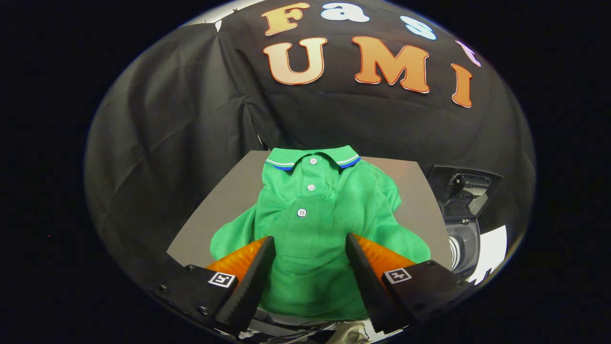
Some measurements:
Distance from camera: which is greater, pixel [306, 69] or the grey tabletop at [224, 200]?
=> pixel [306, 69]
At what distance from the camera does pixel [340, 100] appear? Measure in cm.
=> 68 cm
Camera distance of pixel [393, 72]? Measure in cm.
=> 48 cm
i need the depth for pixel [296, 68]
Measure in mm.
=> 582 mm
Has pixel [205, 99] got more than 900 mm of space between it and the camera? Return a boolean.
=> false
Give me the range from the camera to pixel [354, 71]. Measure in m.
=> 0.54 m
